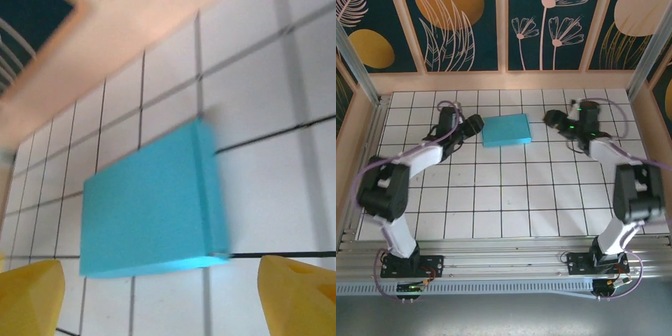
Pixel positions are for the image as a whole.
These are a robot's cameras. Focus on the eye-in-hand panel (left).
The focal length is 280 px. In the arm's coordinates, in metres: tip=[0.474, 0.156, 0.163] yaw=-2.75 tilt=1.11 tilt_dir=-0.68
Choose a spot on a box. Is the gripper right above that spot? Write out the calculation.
Box: pixel (147, 211)
Going straight down, the gripper lands at: (312, 284)
Error right in the image: about -0.132 m
Error up in the image: about 0.077 m
Image right, in the arm's axes = (cos(yaw), sin(yaw)) = (cos(-2.75), sin(-2.75)) = (-0.924, -0.382)
Image up, in the arm's axes = (-sin(yaw), cos(yaw)) = (0.382, -0.924)
Move = error right * image right + error up * image up = -0.132 * (-0.924, -0.382) + 0.077 * (0.382, -0.924) = (0.151, -0.021) m
Target = tip + move = (0.474, 0.156) + (0.151, -0.021) = (0.625, 0.135) m
Distance to move = sqrt(0.151^2 + (-0.021)^2) = 0.152 m
Lined up (within 0.02 m)? 0.152 >= 0.02, so no
